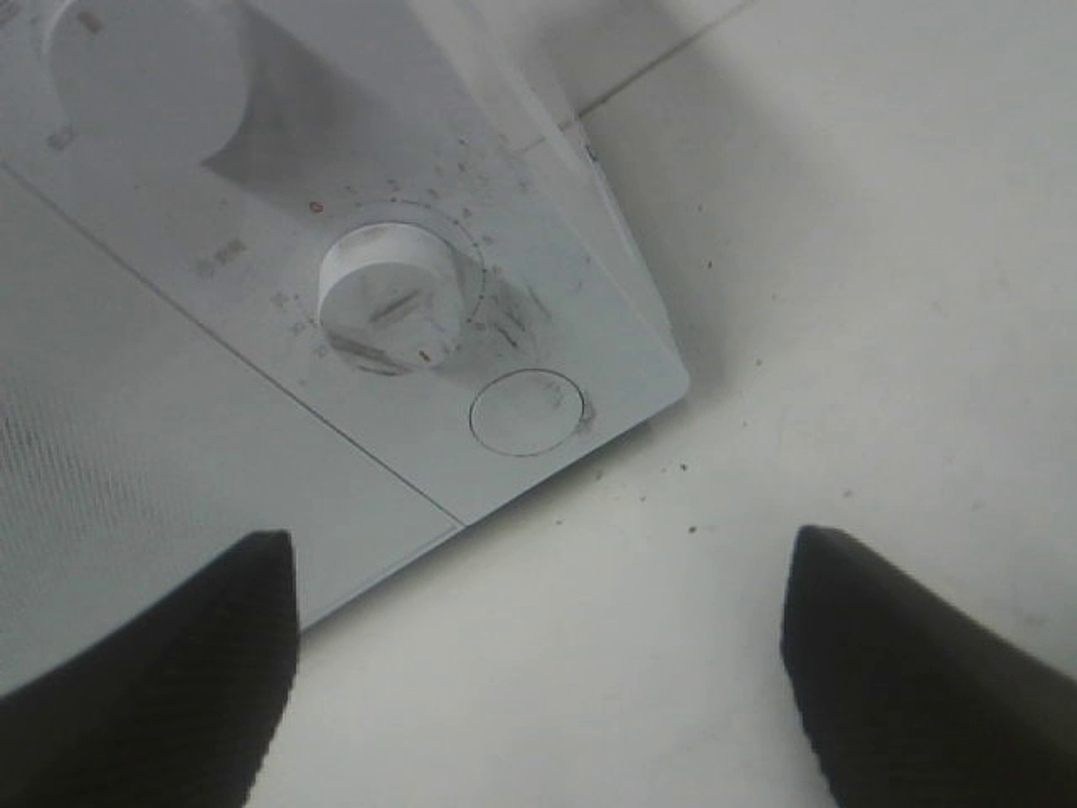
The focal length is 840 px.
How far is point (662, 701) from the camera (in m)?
0.226
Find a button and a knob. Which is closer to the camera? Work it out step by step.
Button: at (529, 413), depth ≈ 25.9 cm
Knob: at (391, 298), depth ≈ 20.5 cm
Depths: 20.5 < 25.9
Answer: knob
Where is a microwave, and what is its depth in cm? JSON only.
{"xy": [152, 455], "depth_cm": 24.7}
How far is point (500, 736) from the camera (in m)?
0.251
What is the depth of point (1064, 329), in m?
0.226
